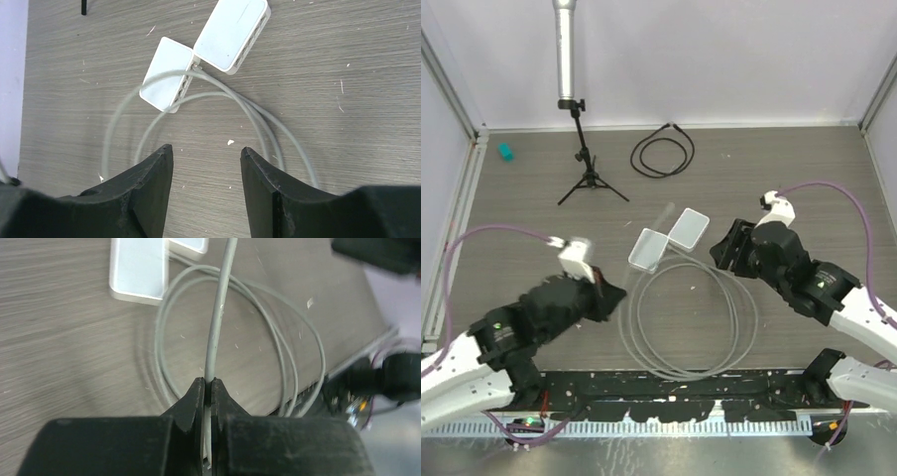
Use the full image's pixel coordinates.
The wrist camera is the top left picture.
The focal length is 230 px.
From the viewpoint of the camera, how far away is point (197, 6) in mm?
360

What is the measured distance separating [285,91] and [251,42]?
0.080 m

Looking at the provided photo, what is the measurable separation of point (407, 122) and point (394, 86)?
0.040m

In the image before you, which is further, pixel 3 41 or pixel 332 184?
pixel 3 41

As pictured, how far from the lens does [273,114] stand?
296 mm

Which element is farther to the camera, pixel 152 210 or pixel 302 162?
pixel 302 162

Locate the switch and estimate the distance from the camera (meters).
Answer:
(233, 32), 0.303 meters

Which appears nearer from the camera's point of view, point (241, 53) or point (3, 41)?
point (241, 53)

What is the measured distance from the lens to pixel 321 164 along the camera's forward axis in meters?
0.267

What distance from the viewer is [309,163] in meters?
0.271

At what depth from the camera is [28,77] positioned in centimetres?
58.4

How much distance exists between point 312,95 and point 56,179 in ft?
1.791

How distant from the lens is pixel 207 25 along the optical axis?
1.056 ft

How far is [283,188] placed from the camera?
3.14 inches

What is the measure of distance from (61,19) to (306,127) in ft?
1.892

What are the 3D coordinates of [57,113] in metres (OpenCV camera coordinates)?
(-0.346, -0.011, 0.516)

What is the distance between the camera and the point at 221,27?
0.312 meters

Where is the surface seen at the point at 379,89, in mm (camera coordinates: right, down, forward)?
(182, -32, 246)
